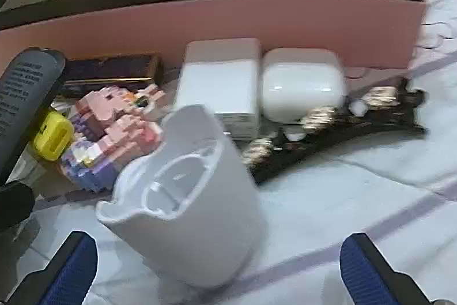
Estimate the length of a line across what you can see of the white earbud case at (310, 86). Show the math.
Real size ≈ 4.2 cm
Edges: (260, 86), (347, 86)
Size in pixels = 347 − 260 = 87 px
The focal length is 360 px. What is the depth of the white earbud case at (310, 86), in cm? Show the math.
Distance from the camera = focal length × real size / size in pixels = 360 × 4.2 / 87 = 17.4 cm
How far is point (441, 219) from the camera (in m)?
0.130
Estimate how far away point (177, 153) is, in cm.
13.4
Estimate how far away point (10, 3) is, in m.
0.231
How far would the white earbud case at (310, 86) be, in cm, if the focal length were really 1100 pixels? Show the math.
Distance from the camera = focal length × real size / size in pixels = 1100 × 4.2 / 87 = 53.1 cm
